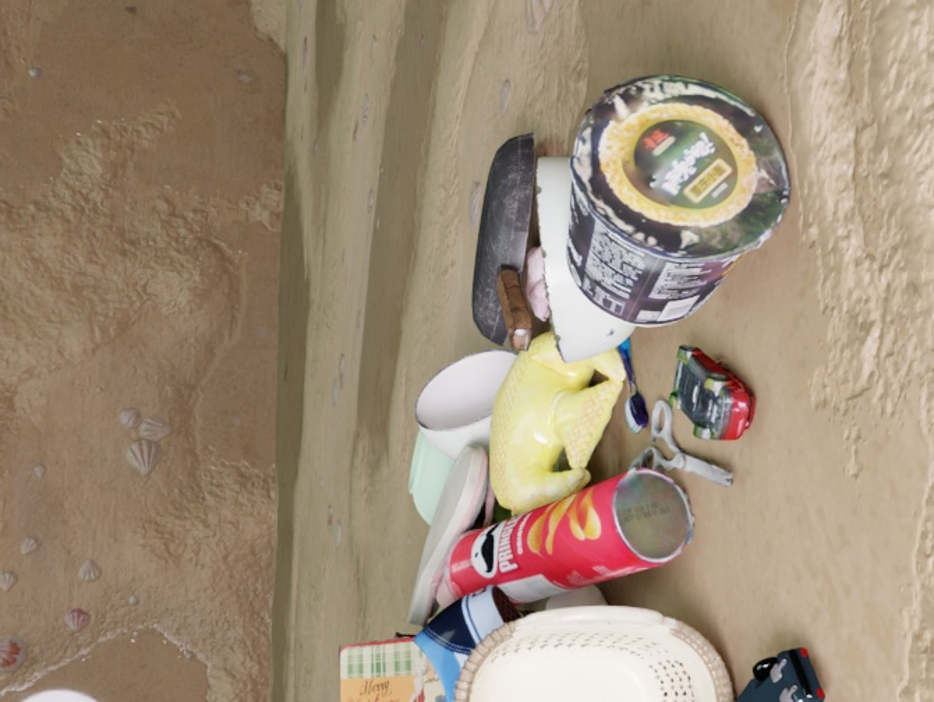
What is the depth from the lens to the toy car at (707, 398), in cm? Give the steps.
Edge pixels: (701, 349), (701, 439)
Actual span across the view ≈ 5.8 cm
Span in the image = 439 - 349 = 90 px
Focal length ≈ 1280 px
Depth = focal length * actual span / span in the image = 1280 * 5.8 / 90 = 82.5 cm
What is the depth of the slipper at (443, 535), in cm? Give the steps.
Edge pixels: (481, 446), (421, 625)
Actual span across the view ≈ 17.4 cm
Span in the image = sqrt((481 - 421)^2 + (625 - 446)^2) = 189 px
Depth = focal length * actual span / span in the image = 1280 * 17.4 / 189 = 117.8 cm
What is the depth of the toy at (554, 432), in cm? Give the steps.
Edge pixels: (555, 339), (496, 502)
Actual span across the view ≈ 14.2 cm
Span in the image = sqrt((555 - 496)^2 + (502 - 339)^2) = 173 px
Depth = focal length * actual span / span in the image = 1280 * 14.2 / 173 = 105.1 cm
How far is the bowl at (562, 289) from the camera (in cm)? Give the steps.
Edge pixels: (537, 158), (613, 349)
Actual span across the view ≈ 15.1 cm
Span in the image = sqrt((613 - 537)^2 + (349 - 158)^2) = 206 px
Depth = focal length * actual span / span in the image = 1280 * 15.1 / 206 = 93.8 cm
